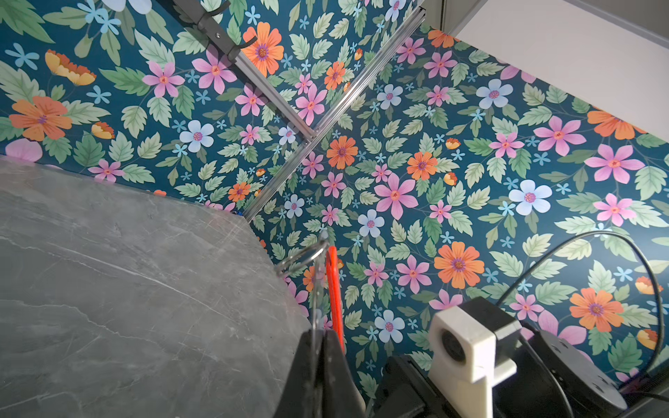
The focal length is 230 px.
What's the camera depth reading for point (126, 94) in mm? No need to be exact. Reply in plain English.
Measured from the camera, point (126, 94) is 474 mm away.

what is distance of point (408, 394) to the camera
Measure in mm. No need to be exact. Reply in plain English.
In camera coordinates, point (408, 394) has a depth of 178 mm.

Tell me the distance from the viewpoint to point (416, 156). Measure in mm. No need to be exact. Reply in plain English.
The photo places point (416, 156) at a depth of 747 mm.

For this image, determine the depth of point (104, 383). Measure in mm. No need to be exact. Reply in plain English.
From the lens, point (104, 383) is about 292 mm away.

From where this photo was taken, how far away is point (554, 101) in mm? No need to be exact. Reply in plain English.
The z-distance from the camera to point (554, 101) is 620 mm.

